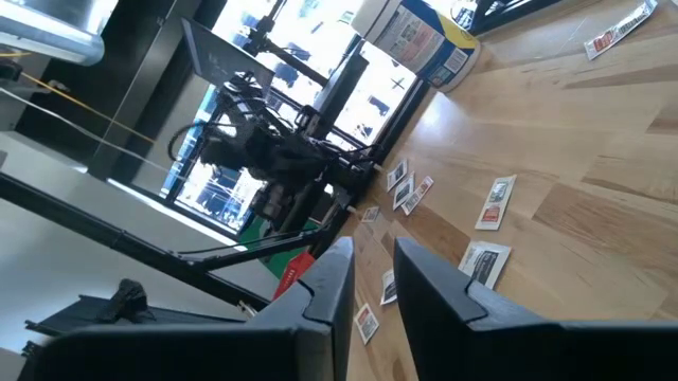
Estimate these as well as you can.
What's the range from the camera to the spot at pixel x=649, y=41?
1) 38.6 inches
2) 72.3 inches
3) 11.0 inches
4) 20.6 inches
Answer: 3
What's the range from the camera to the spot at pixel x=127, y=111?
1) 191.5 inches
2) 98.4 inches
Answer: 2
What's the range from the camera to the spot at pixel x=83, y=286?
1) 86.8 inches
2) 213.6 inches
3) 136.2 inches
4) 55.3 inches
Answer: 1
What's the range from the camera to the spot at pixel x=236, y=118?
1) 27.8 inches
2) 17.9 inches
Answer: 1
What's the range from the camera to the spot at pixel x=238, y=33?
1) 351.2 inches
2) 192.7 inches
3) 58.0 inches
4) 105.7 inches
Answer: 4
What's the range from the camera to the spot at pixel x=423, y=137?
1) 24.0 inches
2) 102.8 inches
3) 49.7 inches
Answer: 1
